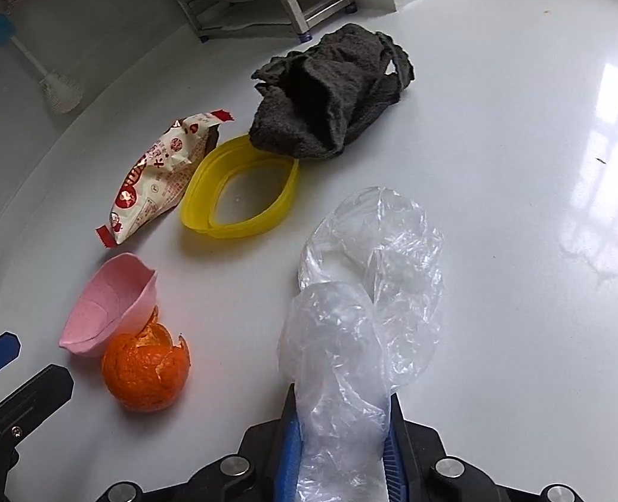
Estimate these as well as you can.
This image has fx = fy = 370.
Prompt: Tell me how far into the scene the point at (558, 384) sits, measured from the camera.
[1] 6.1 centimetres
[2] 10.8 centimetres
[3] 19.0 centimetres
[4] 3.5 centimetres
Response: 2

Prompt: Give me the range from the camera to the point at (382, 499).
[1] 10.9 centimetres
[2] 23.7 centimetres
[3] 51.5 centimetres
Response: 1

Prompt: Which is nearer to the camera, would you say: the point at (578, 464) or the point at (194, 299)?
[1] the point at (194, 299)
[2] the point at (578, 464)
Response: 2

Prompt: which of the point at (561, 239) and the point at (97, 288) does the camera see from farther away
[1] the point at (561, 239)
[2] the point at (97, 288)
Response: 2

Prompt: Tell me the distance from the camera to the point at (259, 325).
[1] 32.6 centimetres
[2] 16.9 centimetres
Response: 2

